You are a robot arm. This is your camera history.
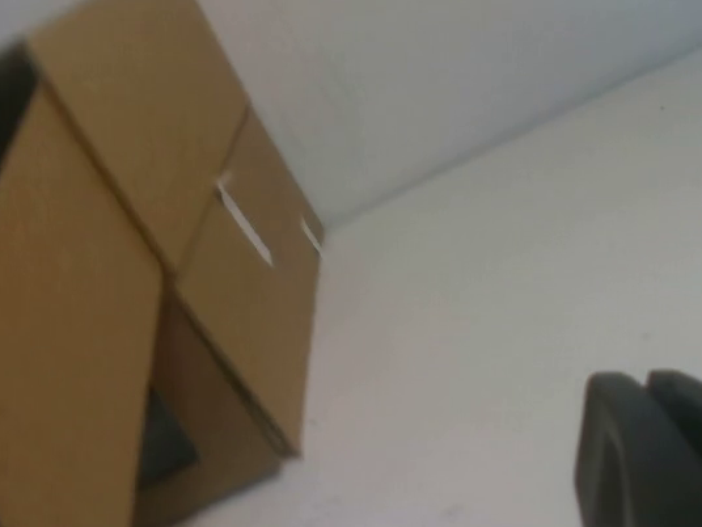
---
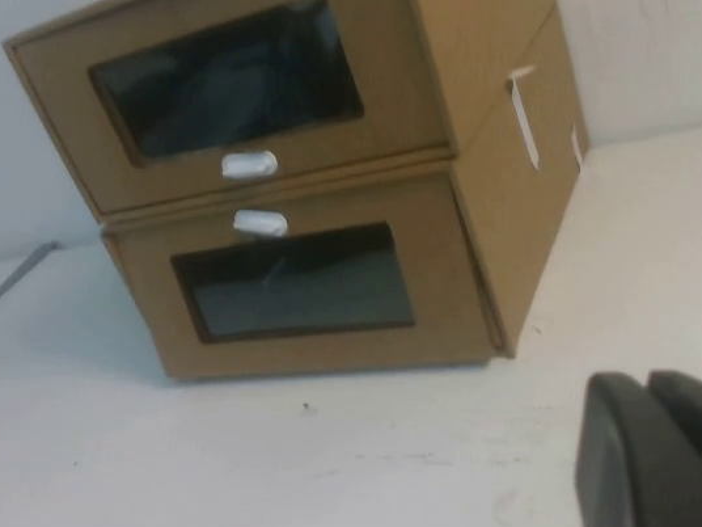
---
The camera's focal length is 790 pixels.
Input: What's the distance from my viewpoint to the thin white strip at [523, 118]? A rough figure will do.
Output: It's about 58 cm away.
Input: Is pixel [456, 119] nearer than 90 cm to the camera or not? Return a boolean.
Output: True
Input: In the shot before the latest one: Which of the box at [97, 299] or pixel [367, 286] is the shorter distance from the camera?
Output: That's the box at [97, 299].
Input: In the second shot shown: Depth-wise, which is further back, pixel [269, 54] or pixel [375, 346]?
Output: Pixel [375, 346] is further away.
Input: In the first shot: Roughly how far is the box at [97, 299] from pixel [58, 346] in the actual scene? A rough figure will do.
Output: It comes to 5 cm.
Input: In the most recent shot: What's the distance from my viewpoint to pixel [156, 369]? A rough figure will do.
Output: Somewhere near 68 cm.
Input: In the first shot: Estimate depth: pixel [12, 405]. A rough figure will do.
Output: Estimated at 30 cm.
